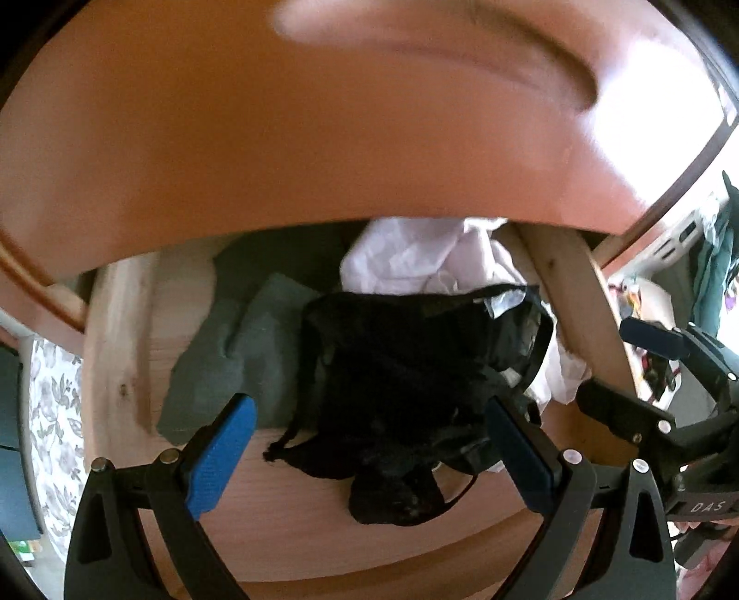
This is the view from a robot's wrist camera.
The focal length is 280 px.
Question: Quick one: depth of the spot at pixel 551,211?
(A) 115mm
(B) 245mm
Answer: A

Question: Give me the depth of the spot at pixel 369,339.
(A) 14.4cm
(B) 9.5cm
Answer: A

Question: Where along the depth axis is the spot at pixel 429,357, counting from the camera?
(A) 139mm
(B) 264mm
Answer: A

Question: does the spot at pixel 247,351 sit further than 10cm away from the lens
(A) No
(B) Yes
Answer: B

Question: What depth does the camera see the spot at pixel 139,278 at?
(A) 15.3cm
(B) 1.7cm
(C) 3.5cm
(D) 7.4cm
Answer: A

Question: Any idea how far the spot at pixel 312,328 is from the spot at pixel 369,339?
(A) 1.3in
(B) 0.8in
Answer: A

